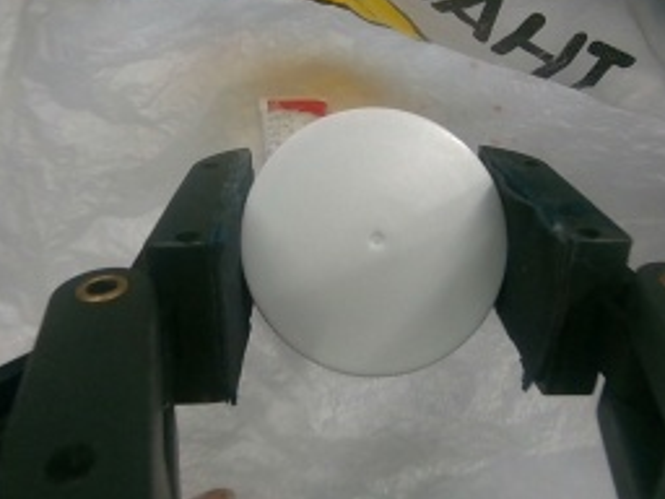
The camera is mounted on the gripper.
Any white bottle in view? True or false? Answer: true
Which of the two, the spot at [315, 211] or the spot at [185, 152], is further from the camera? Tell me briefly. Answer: Looks like the spot at [185, 152].
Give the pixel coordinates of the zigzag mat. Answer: I can't spot any zigzag mat.
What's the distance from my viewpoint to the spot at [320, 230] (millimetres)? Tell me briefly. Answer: It's 77 millimeters away.
